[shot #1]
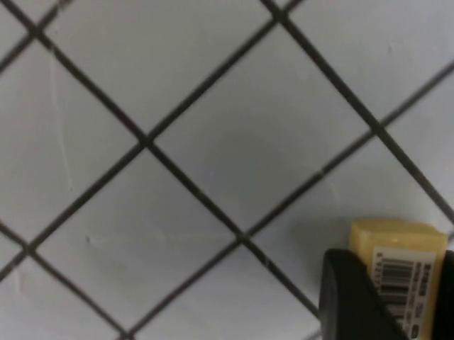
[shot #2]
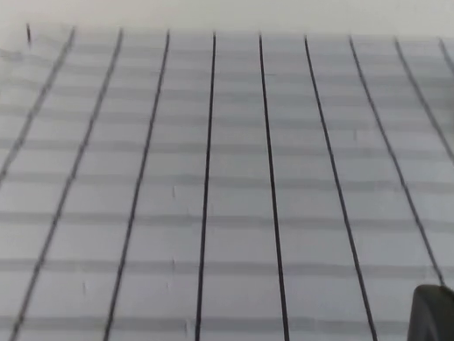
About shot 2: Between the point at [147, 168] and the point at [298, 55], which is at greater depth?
The point at [298, 55]
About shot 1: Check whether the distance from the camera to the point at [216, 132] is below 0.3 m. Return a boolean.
True
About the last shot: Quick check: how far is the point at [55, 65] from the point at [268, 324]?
0.357 m
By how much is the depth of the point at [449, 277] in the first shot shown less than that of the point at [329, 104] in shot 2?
0.384 m
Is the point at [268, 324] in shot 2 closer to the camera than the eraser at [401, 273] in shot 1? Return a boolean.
False
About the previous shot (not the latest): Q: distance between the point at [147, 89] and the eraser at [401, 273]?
0.089 m
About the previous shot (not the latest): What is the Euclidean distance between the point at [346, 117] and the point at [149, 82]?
0.061 m
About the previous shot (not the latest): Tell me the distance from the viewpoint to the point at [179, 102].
0.131 m
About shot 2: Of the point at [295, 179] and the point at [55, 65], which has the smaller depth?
The point at [295, 179]
